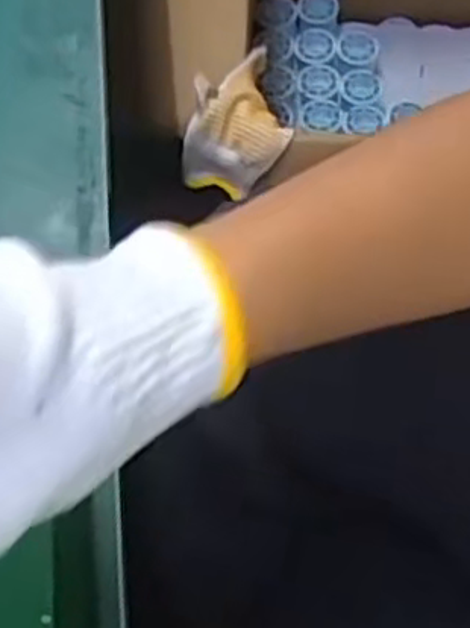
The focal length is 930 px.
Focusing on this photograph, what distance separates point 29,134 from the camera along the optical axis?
50.4cm

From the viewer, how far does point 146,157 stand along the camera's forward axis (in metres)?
0.863

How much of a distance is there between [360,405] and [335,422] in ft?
0.049

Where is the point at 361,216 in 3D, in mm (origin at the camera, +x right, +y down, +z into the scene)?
(46, -36, 335)

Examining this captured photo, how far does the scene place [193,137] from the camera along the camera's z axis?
2.765ft

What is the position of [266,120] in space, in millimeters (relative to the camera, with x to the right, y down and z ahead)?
(29, -177, 846)

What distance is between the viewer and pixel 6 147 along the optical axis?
1.650 ft

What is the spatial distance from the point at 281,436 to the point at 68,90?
0.714ft

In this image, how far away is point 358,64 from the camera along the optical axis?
4.049ft

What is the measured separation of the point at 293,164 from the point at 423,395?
0.415 m

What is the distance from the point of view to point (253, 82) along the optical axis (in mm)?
868

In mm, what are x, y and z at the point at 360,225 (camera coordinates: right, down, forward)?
(46, -32, 336)

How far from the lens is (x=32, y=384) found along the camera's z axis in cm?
24.3

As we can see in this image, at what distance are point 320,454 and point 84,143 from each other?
20.4 cm

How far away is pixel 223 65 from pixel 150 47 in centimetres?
9.8

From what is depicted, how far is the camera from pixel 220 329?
0.931 ft

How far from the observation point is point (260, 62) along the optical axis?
901 millimetres
